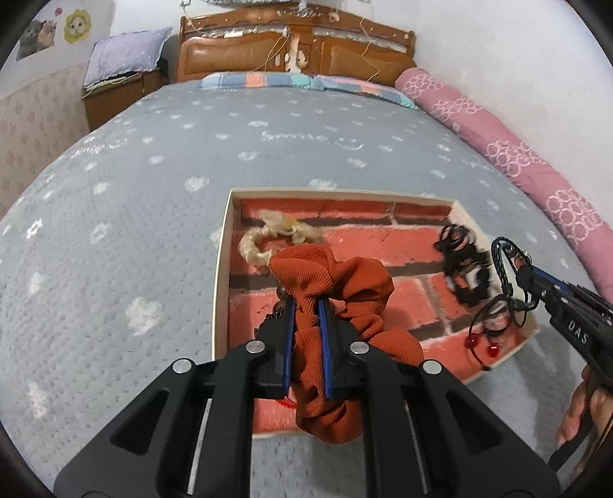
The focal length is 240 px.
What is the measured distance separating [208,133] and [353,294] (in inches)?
20.89

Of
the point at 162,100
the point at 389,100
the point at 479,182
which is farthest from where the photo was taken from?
the point at 389,100

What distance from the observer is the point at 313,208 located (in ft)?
0.948

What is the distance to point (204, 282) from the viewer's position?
0.208 meters

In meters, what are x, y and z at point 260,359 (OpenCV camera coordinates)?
(-0.016, 0.039, 0.072)

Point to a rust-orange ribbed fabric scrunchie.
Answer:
(349, 300)

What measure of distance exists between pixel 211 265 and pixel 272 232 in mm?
72

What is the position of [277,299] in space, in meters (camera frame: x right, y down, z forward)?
(-0.025, 0.049, 0.203)

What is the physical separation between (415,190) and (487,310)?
0.835 ft

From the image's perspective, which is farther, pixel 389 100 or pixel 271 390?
pixel 389 100

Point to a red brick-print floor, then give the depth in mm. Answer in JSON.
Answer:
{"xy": [246, 313], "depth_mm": 189}

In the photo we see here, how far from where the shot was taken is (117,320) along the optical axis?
0.159 m

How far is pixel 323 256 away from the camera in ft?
0.406

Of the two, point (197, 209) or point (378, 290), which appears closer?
point (378, 290)

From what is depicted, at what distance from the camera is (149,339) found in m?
0.156

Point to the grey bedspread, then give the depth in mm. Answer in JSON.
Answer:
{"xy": [153, 192], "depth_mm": 298}

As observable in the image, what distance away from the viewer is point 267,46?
1.175m

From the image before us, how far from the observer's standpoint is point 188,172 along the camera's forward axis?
34.5 centimetres

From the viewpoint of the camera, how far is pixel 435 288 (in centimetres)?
23.1

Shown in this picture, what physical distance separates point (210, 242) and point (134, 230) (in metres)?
0.111
